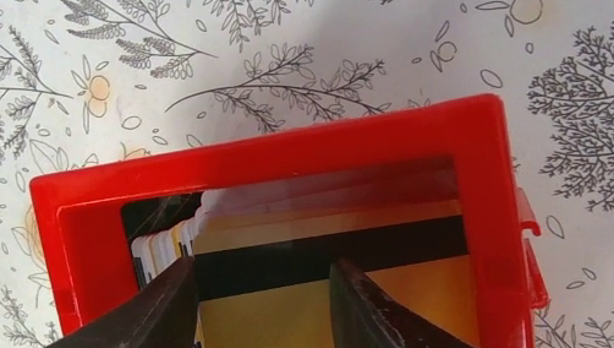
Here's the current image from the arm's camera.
The point at (97, 210) — depth? Reply in plain English.

Depth: 0.134 m.

What depth would a depth sensor at the camera report for the point at (253, 223)? Reply in plain English.

0.137 m or so.

Find the depth of the point at (355, 131). Reply in plain English.

About 0.121 m from the camera.

Depth check: which is nearer the camera, the point at (1, 68) or the point at (429, 192)? Reply in plain English.

the point at (429, 192)

